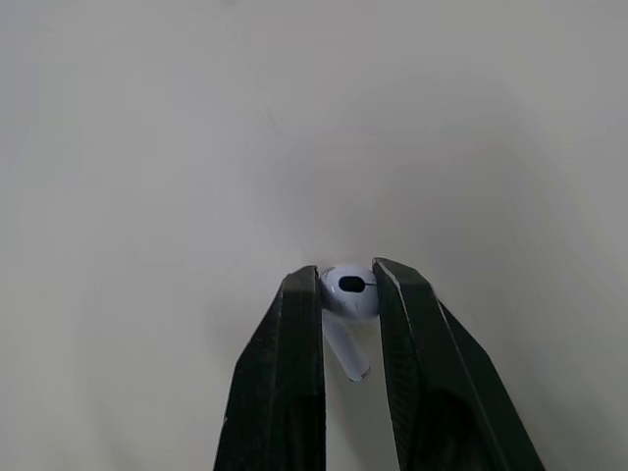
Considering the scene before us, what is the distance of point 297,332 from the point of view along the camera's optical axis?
6.9 cm

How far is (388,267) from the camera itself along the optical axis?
0.294 ft

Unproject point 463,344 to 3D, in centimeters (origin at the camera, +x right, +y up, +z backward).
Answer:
(2.6, -1.9, -6.6)

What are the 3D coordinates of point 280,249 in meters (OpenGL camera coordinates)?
(-0.010, -0.004, -0.111)

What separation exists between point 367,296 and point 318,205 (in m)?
0.033

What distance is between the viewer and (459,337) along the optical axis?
68 millimetres

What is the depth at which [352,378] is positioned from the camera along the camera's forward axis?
3.94 inches

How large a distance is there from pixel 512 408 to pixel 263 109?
98 millimetres

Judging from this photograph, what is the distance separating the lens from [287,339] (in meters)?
0.068

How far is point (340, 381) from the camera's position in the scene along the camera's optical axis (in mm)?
100

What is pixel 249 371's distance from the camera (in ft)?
0.214

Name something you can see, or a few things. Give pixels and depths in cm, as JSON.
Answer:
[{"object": "white earbud", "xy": [348, 295], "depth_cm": 8.9}]

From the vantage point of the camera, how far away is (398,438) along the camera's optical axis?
2.73 inches
